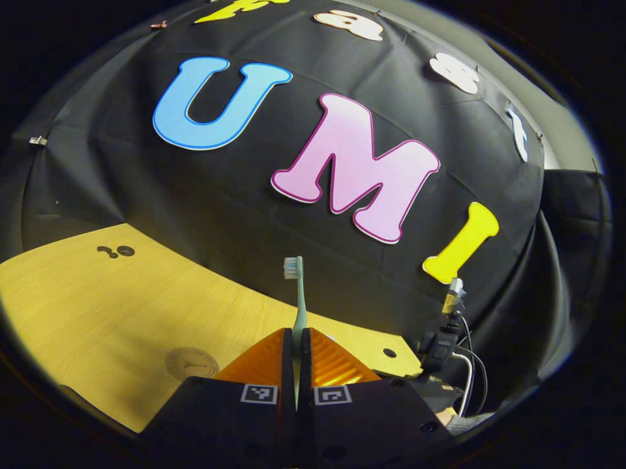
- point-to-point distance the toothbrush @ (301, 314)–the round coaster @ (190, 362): 27 centimeters
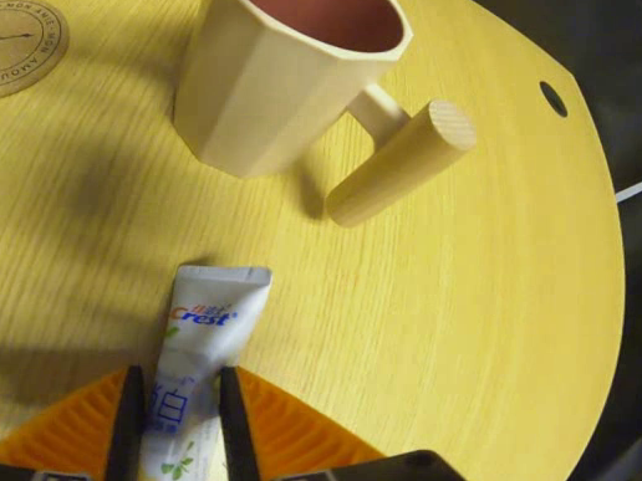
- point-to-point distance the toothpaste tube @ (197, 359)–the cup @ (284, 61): 12 centimeters
